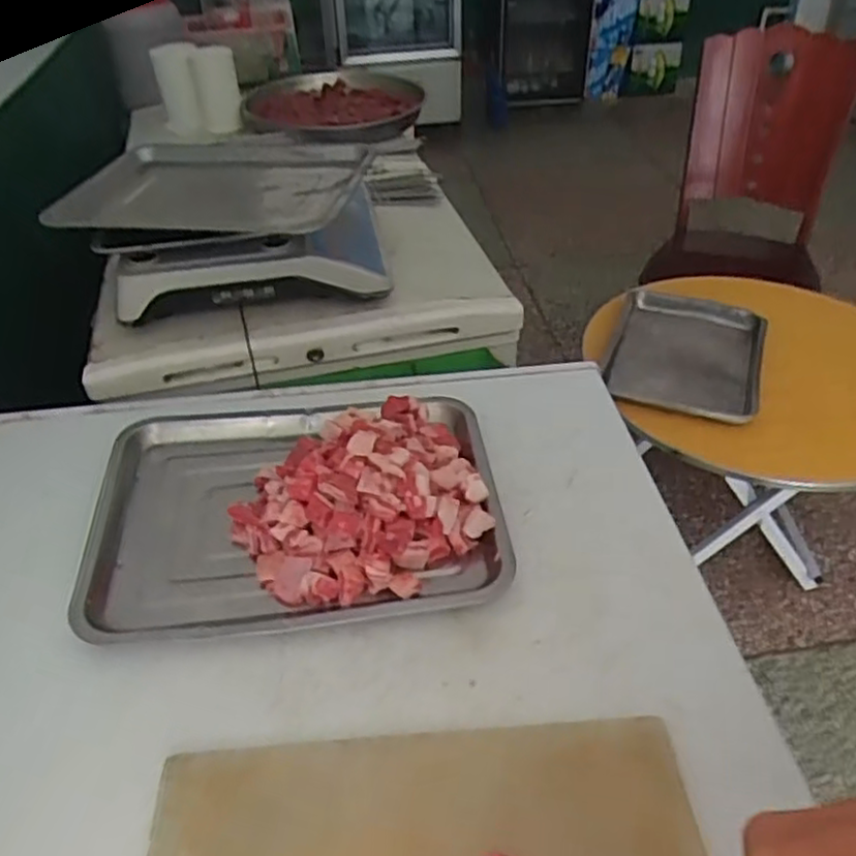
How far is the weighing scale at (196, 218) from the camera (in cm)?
98.0
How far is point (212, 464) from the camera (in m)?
0.624
